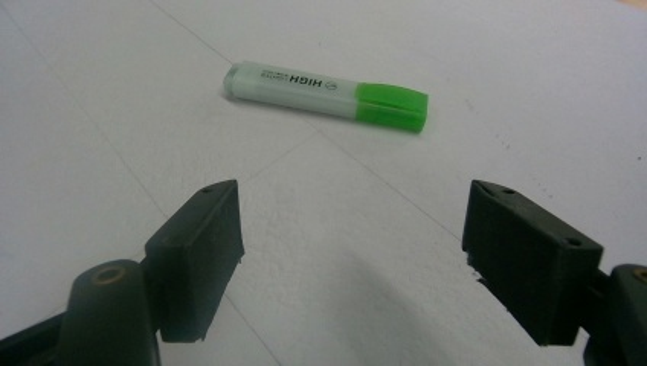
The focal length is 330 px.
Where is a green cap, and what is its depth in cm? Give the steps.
Location: (391, 105)
Edge pixels: (357, 99), (426, 113)
Size in the image = √((426 − 357)² + (113 − 99)²) = 70 px
Real size ≈ 3.9 cm
Distance = focal length × real size ÷ size in the image = 330 × 3.9 ÷ 70 = 18.4 cm
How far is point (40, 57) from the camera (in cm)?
22.7
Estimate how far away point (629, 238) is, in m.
0.157
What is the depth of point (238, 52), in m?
0.235
